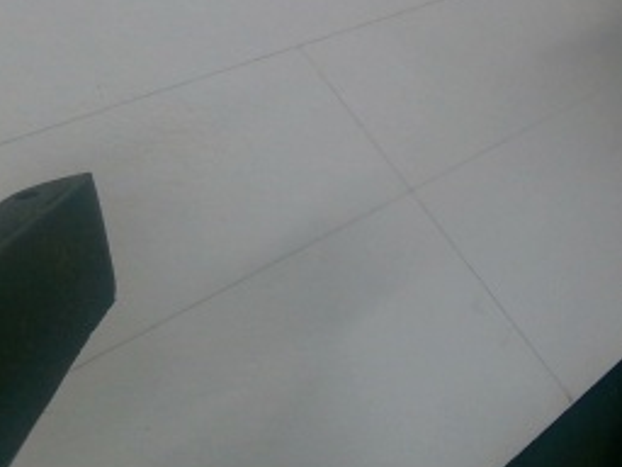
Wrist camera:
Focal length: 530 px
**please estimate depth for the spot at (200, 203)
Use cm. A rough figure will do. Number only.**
21

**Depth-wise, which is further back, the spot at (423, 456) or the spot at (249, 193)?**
spot at (249, 193)

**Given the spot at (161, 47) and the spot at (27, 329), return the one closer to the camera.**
spot at (27, 329)

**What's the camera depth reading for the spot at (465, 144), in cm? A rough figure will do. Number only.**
25

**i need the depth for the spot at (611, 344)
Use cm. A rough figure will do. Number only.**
21

